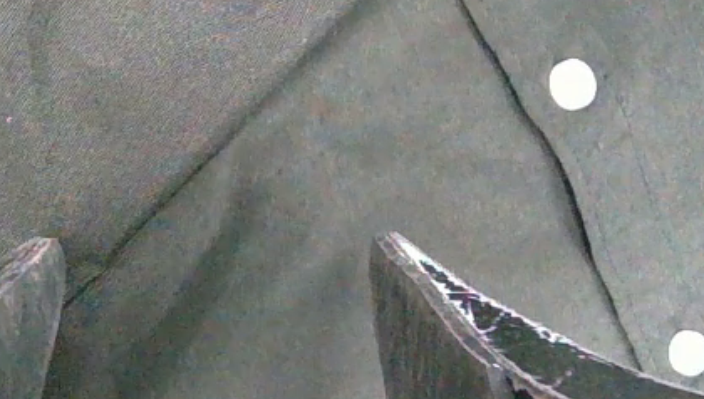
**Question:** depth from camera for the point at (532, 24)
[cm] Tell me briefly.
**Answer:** 17.4 centimeters, roughly.

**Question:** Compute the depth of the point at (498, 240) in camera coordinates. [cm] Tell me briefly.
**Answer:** Close to 18.1 centimeters.

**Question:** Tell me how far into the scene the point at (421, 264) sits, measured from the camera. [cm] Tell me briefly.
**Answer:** Maybe 12.9 centimeters.

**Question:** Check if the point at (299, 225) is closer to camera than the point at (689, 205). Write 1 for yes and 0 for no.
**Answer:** 1

